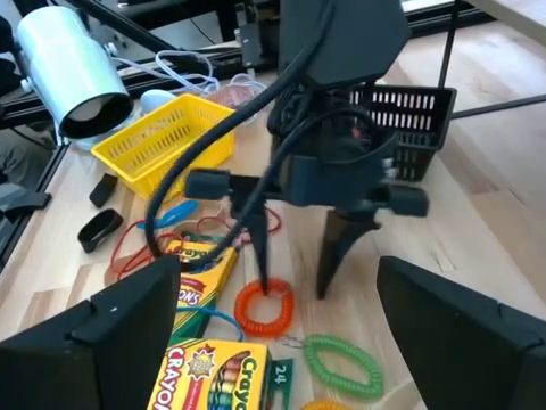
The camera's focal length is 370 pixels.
> Do I correct left or right to get aligned with the yellow bin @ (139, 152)? Answer in JSON.
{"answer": "left"}
> What translation, sideways and vertical only, points the jaws at the crayon box @ (213, 371)? Give it in m. Answer in JSON. Positive means right and up.
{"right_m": -0.032, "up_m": -0.139}
> What is the forward (approach-axis) distance from the jaw tips to the yellow bin? Give it in m. Answer in JSON.
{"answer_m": 0.397}
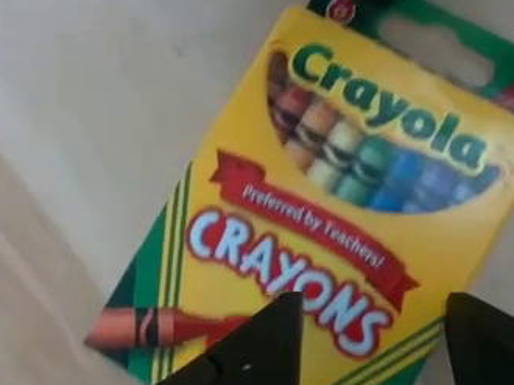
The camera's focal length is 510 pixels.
> What translation, sideways and vertical only, points the jaws at the yellow-and-green crayon box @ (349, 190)? Give it in m. Answer in JSON. Count right and up as positive.
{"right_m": -0.006, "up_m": 0.022}
> What is the forward (approach-axis) distance from the jaw tips to the yellow-and-green crayon box? Give it in m. Answer in JSON.
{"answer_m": 0.015}
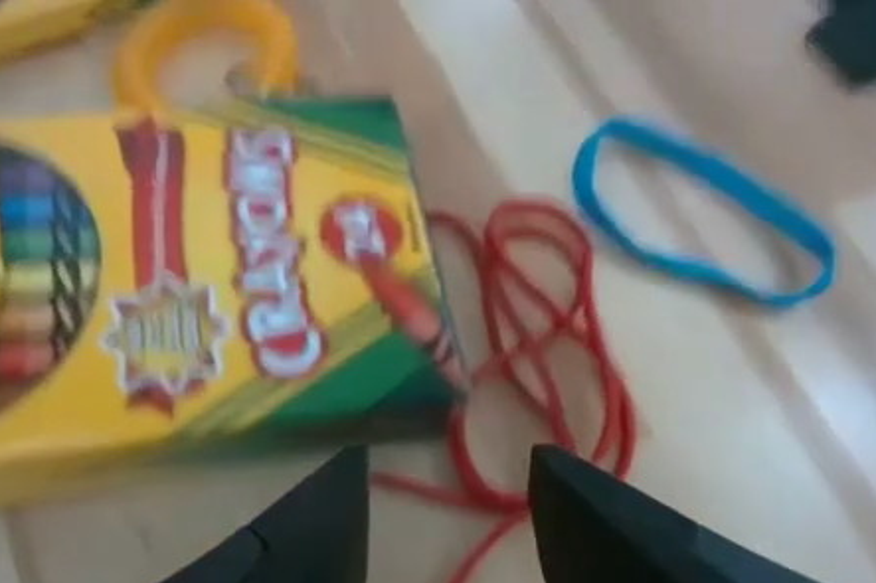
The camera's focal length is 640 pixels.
> What translation, sideways and vertical only, points the jaws at the crayon box @ (167, 293)? Give it in m. Answer in JSON. Positive means right and up.
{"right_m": -0.052, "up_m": 0.027}
> What is the forward (approach-axis) distance from the jaw tips to the crayon box @ (167, 293)? Give it in m. Answer in JSON.
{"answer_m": 0.017}
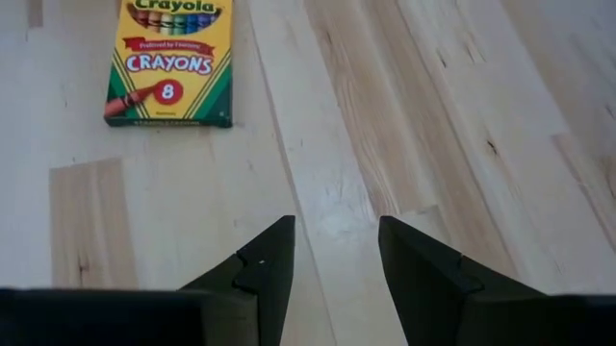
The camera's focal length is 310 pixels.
> What translation, sideways and vertical only, points the jaws at the crayon box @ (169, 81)? Give it in m. Answer in JSON. Use signs: + is right and up.
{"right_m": -0.097, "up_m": 0.042}
> What is the forward (approach-axis) distance from the jaw tips to the crayon box? Give it in m. Answer in JSON.
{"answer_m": 0.105}
